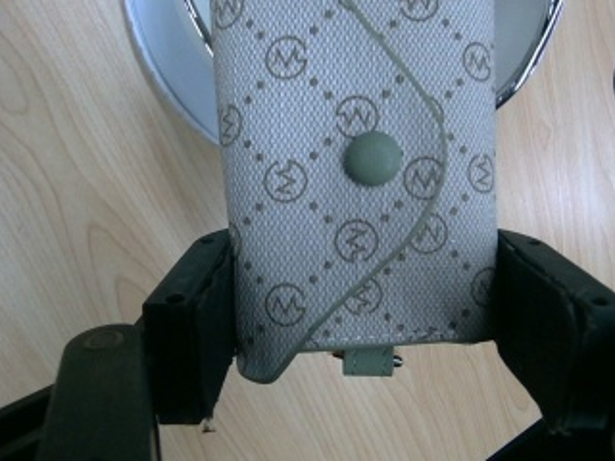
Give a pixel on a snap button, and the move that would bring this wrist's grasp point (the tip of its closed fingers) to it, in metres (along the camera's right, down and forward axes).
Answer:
[373, 156], offset (-0.003, -0.020, -0.038)

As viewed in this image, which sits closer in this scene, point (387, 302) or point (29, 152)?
point (387, 302)

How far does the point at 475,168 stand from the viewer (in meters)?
0.08

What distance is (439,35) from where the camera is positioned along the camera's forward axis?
2.94 inches

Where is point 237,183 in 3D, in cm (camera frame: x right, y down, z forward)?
(-1.3, -0.9, 7.8)

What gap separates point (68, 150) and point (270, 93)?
5.79 inches

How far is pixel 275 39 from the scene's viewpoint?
75 millimetres

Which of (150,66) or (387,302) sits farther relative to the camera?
(150,66)

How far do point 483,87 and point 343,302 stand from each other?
4.8 cm

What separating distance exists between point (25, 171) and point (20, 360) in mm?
86

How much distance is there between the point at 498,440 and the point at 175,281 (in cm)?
35.4

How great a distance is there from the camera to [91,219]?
7.65 inches

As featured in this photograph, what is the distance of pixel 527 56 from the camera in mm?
135

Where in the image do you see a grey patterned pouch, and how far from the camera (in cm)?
[354, 181], 7.6 cm

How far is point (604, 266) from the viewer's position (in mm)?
334

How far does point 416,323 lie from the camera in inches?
3.08

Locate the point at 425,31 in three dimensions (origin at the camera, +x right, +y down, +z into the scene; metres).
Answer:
(0.021, -0.036, 0.075)

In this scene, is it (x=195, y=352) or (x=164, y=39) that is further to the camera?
(x=164, y=39)

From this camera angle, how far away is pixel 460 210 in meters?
0.08
